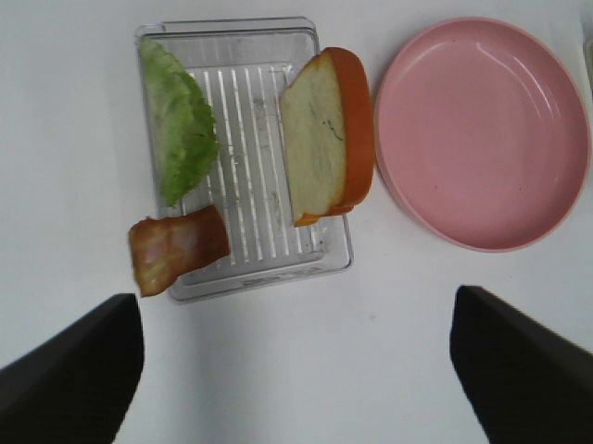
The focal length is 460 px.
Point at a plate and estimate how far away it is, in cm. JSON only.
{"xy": [483, 124], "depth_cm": 42.9}
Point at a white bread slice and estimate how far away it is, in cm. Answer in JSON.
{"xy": [326, 106], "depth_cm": 27.7}
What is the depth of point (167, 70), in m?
0.295
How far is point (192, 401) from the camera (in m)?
0.345
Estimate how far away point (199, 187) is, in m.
0.366
